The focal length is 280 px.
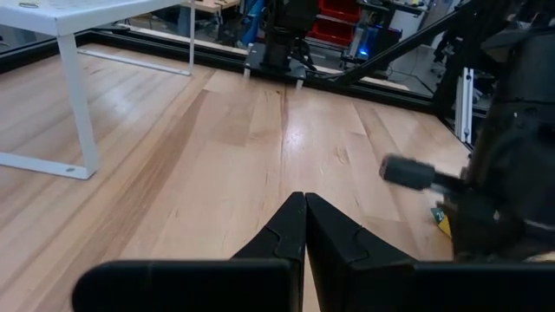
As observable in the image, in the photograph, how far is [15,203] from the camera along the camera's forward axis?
0.717 feet

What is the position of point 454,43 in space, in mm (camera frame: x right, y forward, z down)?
(338, 537, -222)

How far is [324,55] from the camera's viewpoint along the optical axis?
11.869ft

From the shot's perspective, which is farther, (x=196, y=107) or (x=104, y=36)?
(x=104, y=36)

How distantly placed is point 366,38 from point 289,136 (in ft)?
11.725

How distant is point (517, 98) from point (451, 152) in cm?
30.0

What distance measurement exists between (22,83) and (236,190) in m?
0.336

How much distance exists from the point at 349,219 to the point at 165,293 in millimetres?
57

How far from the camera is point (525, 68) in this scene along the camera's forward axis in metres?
0.191

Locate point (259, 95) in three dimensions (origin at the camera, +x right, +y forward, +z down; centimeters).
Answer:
(-3.6, 49.5, -11.1)

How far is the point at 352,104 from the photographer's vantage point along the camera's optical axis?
1.812ft

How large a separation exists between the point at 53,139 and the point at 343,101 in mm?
459

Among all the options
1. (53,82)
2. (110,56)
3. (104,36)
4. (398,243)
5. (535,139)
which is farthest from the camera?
(104,36)

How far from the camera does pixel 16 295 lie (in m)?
0.167

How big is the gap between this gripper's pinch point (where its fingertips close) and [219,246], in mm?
138

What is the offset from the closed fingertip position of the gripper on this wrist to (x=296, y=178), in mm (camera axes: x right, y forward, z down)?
(8, 208, 4)

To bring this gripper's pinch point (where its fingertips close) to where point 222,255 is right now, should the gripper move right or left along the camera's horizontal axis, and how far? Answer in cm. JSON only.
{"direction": "left", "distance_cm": 5.5}

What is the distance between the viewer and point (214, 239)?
229 millimetres

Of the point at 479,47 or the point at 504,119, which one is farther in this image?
the point at 479,47

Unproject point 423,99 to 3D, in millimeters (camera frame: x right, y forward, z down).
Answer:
(317, 616, -131)

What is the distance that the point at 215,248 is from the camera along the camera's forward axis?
0.222 meters

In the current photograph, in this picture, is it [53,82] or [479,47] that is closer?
[53,82]

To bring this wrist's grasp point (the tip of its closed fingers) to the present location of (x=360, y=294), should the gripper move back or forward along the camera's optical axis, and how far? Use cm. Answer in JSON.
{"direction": "back", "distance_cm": 5.7}

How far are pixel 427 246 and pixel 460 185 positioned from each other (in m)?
0.090

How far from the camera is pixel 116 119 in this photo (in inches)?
13.54

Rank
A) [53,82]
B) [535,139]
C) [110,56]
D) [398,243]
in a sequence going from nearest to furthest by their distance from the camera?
[535,139] < [398,243] < [53,82] < [110,56]

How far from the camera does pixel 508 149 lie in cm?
18.6
